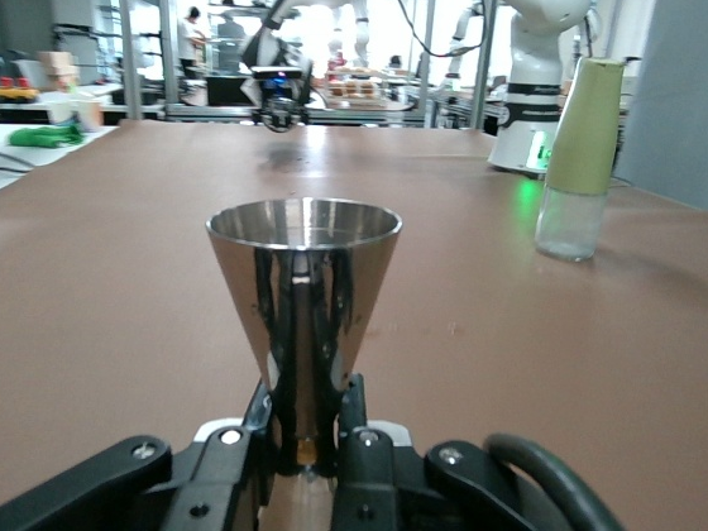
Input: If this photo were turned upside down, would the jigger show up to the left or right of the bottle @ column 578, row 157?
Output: Right
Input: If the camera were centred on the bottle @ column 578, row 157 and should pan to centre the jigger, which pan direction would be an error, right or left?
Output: Right
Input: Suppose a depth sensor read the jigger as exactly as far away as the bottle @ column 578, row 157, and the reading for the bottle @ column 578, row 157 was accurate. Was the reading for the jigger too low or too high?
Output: Too high
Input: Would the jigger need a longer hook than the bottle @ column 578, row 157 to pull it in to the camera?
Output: No
